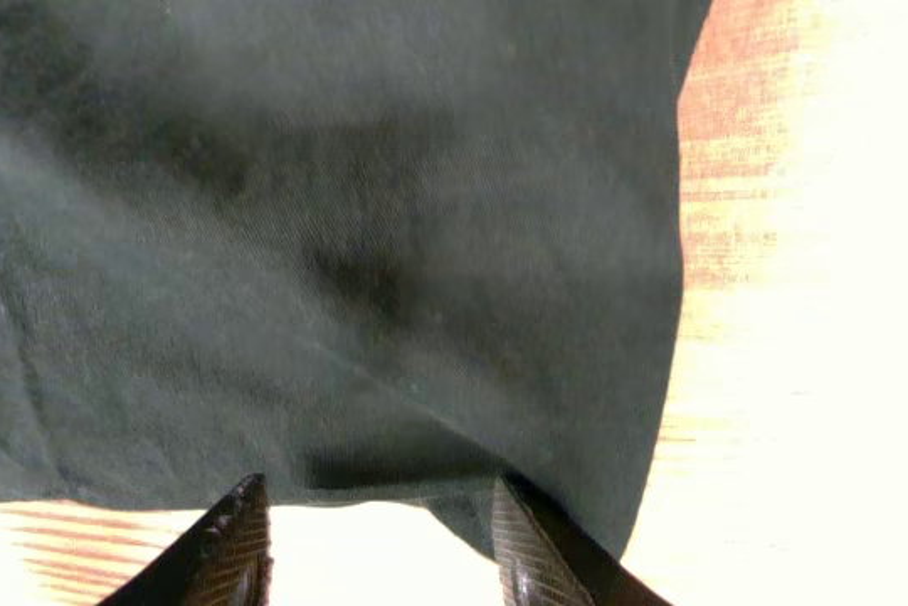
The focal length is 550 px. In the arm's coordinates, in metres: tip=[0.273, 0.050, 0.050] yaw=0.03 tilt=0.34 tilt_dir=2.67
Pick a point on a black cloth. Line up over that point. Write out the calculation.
Black cloth: pixel (271, 241)
Going straight down, the gripper lands at: (453, 388)
Offset right in the image ≈ -0.051 m
Offset up in the image ≈ 0.036 m
Image right, in the arm's axes = (cos(yaw), sin(yaw)) = (cos(0.03), sin(0.03)) = (1.000, 0.030)
Image up, in the arm's axes = (-sin(yaw), cos(yaw)) = (-0.030, 1.000)
Move = offset right × image right + offset up × image up = -0.051 × (1.000, 0.030) + 0.036 × (-0.030, 1.000) = (-0.052, 0.034) m
Goal = tip + move = (0.273, 0.050) + (-0.052, 0.034) = (0.221, 0.084) m
Distance to move = √((-0.052)² + 0.034²) = 0.062 m
Lined up to begin with (within 0.02 m)? 0.062 ≥ 0.02, so no
